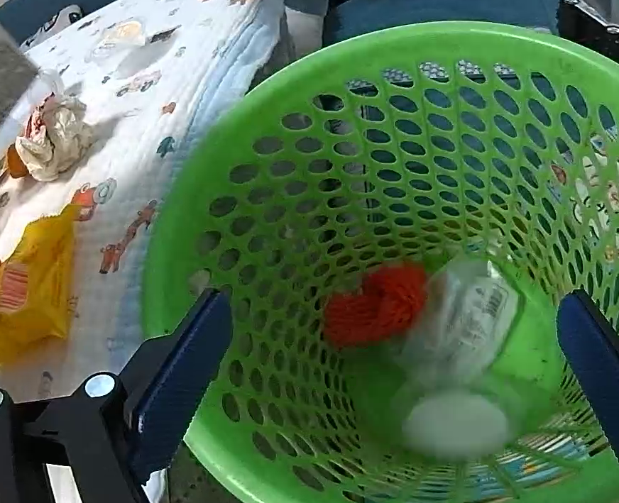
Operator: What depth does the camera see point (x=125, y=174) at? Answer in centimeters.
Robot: It's about 26.2cm away.
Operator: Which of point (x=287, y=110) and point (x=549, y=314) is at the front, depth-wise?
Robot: Point (x=287, y=110), by the look of it.
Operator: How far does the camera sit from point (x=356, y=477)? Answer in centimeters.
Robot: It's roughly 18.8cm from the lens.
